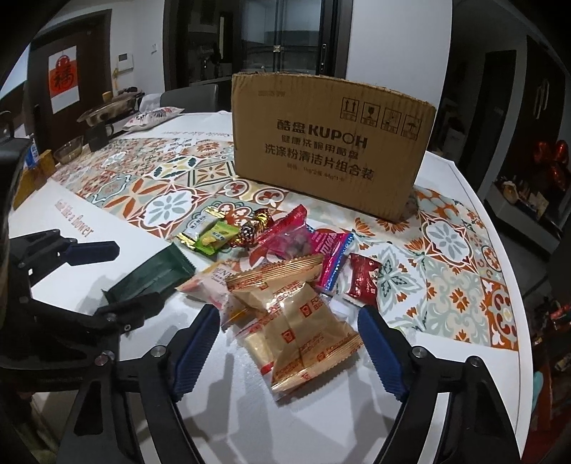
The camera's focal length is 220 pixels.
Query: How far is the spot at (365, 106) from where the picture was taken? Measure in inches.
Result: 7
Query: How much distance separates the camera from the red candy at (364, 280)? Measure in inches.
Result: 7
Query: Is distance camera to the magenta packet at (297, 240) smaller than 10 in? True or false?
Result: True.
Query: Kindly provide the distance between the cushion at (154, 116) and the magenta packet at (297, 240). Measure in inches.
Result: 30
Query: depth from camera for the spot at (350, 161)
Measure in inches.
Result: 9
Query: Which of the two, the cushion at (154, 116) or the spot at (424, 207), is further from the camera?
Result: cushion at (154, 116)
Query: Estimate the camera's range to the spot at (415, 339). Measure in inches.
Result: 6
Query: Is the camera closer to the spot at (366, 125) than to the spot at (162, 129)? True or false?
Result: True.
